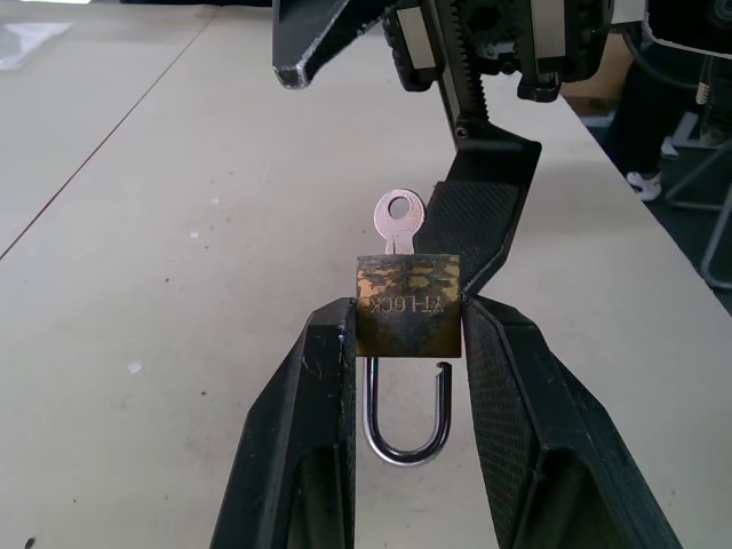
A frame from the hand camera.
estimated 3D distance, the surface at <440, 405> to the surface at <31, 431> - 16 centimeters.
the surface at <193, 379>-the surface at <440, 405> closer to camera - The surface at <440, 405>.
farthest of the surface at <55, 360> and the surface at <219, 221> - The surface at <219, 221>.
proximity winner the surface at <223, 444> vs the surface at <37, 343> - The surface at <223, 444>.
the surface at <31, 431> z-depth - 17 centimeters.
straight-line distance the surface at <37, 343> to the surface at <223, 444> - 10 centimeters.
